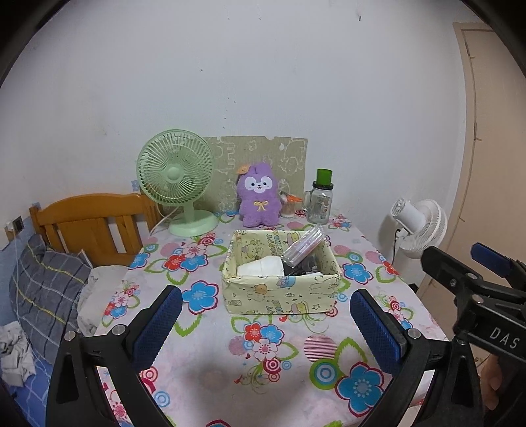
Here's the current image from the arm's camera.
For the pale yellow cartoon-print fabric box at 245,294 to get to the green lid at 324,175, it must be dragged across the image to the right.
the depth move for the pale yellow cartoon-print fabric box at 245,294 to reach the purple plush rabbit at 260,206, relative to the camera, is farther
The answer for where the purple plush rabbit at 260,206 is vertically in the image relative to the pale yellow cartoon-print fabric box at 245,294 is up.
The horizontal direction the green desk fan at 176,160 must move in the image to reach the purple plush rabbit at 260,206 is right.
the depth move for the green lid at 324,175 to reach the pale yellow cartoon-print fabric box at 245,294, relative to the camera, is closer
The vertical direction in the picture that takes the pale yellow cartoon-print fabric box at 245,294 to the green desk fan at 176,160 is up.
